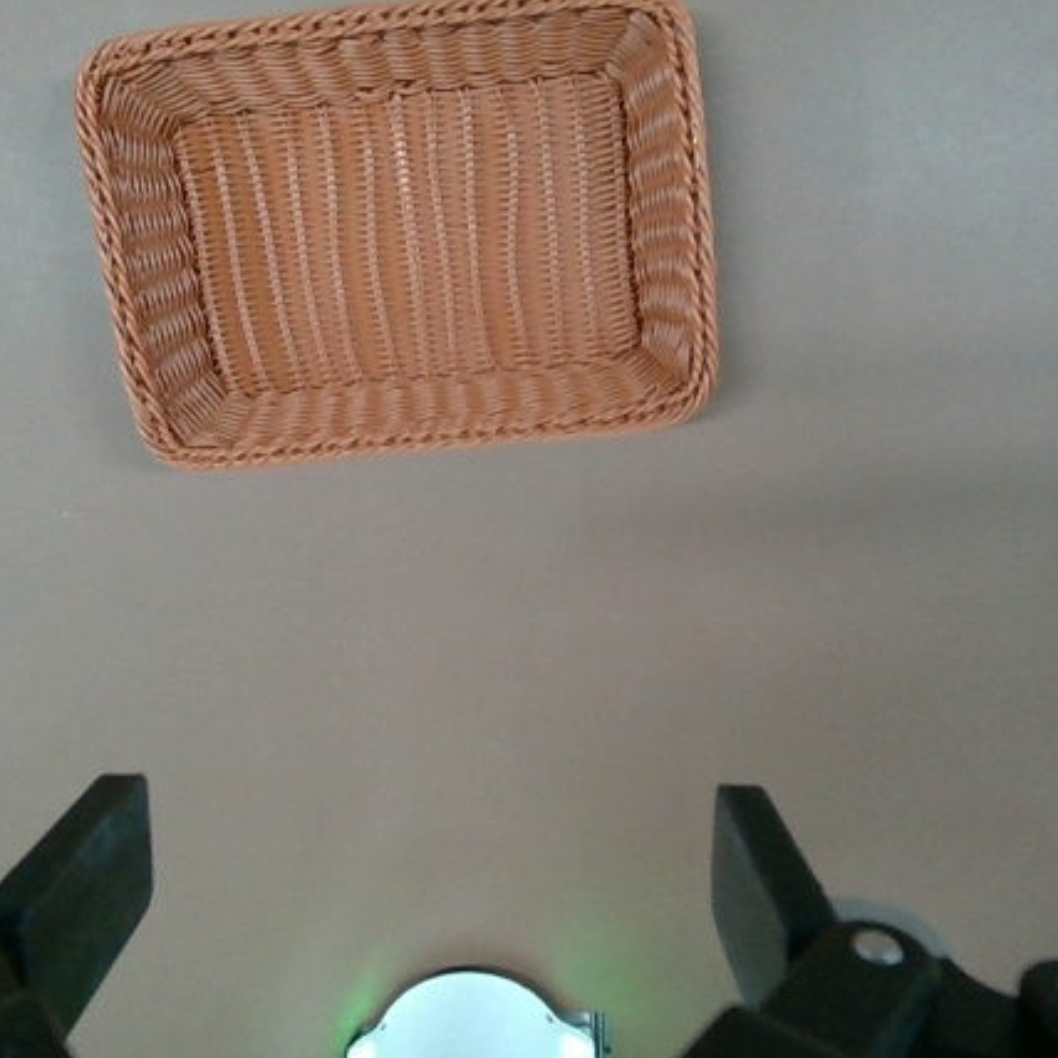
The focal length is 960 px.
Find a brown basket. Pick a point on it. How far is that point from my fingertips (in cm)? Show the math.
Where the fingertips would meet: at (433, 837), depth ~ 16.4 cm
Brown basket: at (395, 226), depth ~ 59.4 cm
Ahead = object depth - fingertip depth = 59.4 - 16.4 = 43.0 cm
Right of the fingertips ~ -5.0 cm
Down from the fingertips ~ -21.5 cm
Distance = sqrt(ahead**2 + right**2 + down**2) = sqrt(43.0**2 + (-5.0)**2 + (-21.5)**2) = 48.3 cm
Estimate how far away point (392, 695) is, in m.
0.671
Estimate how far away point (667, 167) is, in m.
0.550
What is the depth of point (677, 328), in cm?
57.2
